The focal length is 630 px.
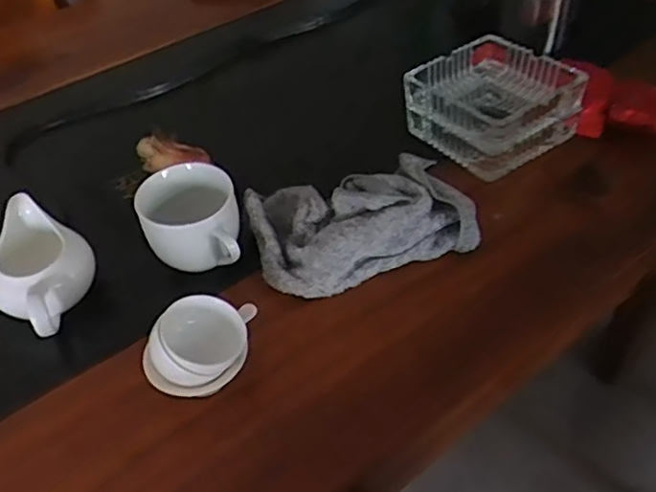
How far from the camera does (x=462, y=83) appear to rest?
626mm

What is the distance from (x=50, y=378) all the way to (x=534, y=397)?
2.975ft

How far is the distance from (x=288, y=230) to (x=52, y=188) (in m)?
0.247

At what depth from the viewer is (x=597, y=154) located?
61.5 centimetres

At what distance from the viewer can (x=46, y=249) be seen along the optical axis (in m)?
0.474

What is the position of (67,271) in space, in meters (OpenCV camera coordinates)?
(-0.198, 0.019, 0.476)

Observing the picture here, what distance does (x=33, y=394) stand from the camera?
464 millimetres

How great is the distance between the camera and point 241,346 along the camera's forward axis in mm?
413

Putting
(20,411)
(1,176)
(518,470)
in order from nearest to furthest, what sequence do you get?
(20,411) → (1,176) → (518,470)

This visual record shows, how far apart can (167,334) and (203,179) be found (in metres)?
0.137

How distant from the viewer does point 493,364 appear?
479mm

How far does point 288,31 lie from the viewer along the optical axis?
2.662 ft

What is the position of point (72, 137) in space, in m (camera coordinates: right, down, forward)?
(-0.273, -0.116, 0.669)

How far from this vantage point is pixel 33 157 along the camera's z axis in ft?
2.089

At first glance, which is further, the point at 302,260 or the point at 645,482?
the point at 645,482

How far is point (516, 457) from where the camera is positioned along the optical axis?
109.7cm

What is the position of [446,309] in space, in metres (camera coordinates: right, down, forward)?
(0.093, 0.050, 0.493)

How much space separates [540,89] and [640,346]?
0.822 m

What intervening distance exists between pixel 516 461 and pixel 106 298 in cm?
84.3

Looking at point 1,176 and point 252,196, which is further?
point 1,176

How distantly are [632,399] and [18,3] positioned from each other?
61.33 inches

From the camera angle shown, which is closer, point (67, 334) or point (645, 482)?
point (67, 334)

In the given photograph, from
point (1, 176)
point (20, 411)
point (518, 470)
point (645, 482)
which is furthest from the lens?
point (645, 482)
